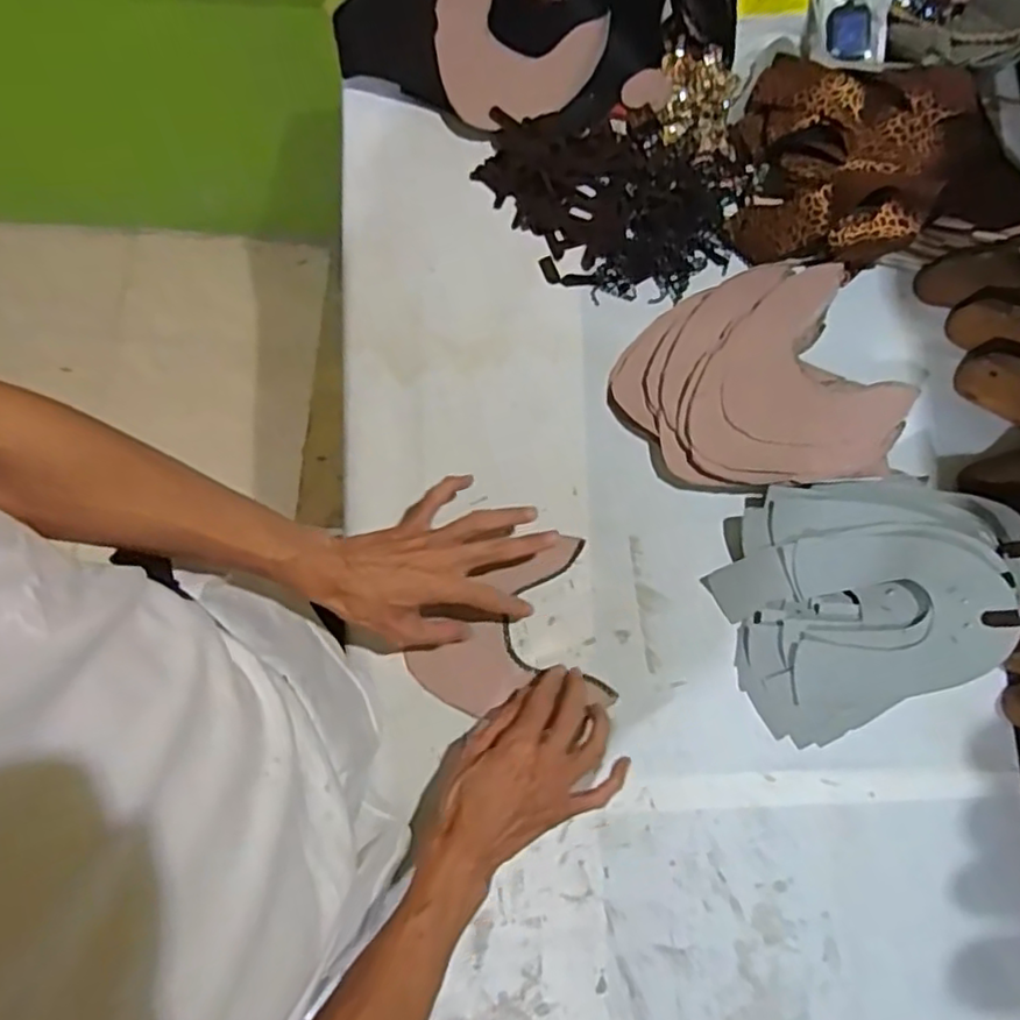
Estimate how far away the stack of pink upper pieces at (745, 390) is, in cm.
67.0
